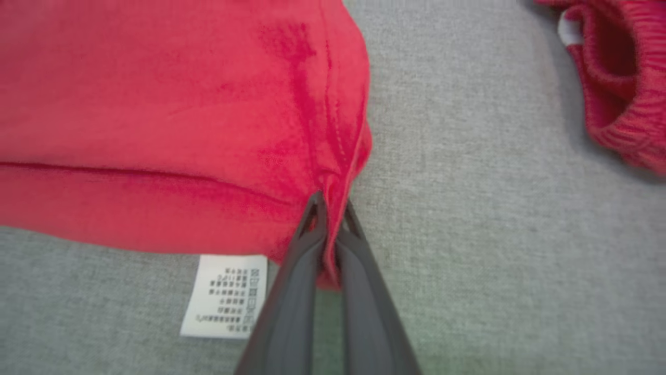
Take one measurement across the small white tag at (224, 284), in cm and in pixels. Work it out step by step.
Actual span ≈ 2.7 cm
Endpoints: (221, 338), (226, 255)
Span in the image = √((226 - 221)² + (338 - 255)²) = 83 px
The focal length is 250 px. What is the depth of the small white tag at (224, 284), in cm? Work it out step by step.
Distance from the camera = focal length · actual span / span in the image = 250 · 2.7 / 83 = 8.1 cm
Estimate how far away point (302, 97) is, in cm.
10.7
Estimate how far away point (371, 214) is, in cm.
9.8
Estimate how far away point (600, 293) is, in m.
0.09
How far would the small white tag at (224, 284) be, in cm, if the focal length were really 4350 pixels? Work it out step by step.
Distance from the camera = focal length · actual span / span in the image = 4350 · 2.7 / 83 = 141.5 cm
